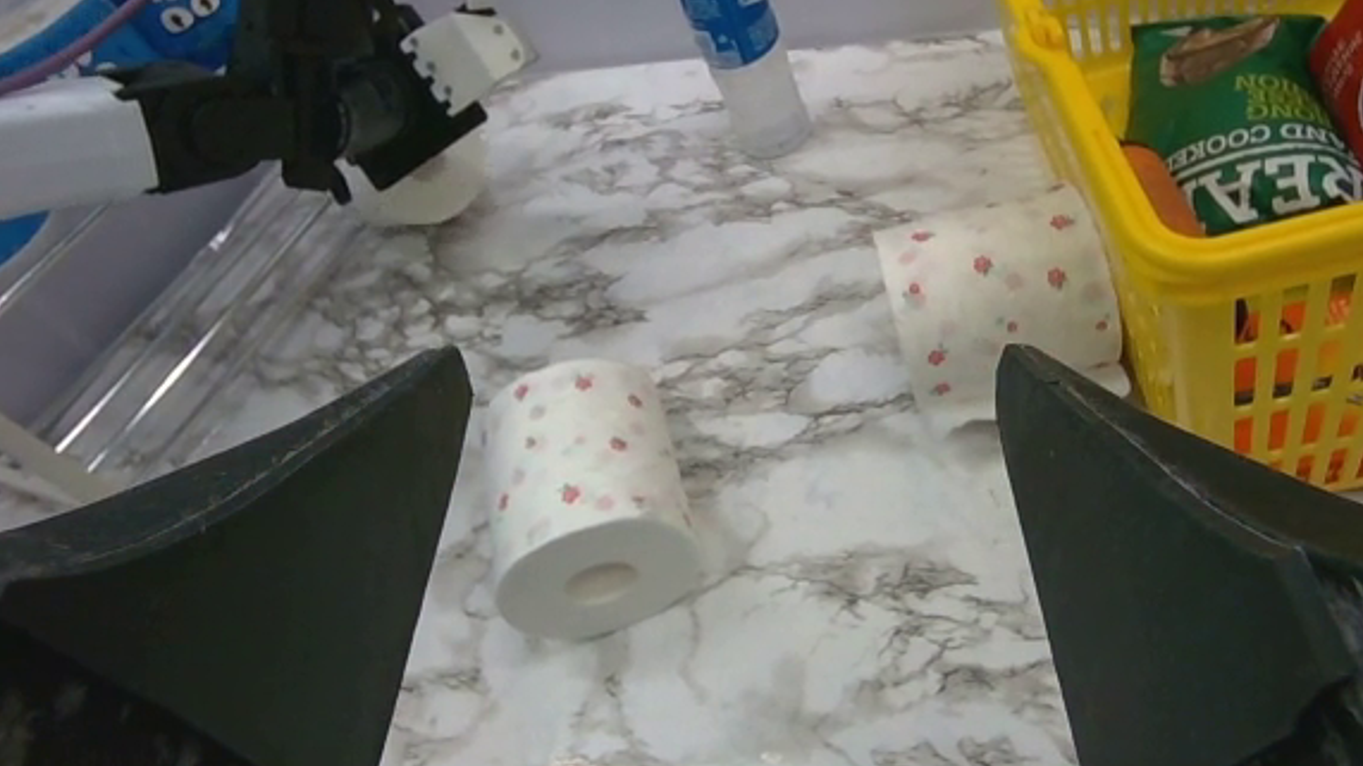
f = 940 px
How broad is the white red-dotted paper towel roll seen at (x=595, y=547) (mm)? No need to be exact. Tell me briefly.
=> Just about 101 millimeters.
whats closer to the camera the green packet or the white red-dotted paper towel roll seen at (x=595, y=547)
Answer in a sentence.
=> The nearer one is the white red-dotted paper towel roll.
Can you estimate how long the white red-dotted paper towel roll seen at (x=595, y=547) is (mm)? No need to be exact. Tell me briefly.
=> About 150 millimeters, I think.
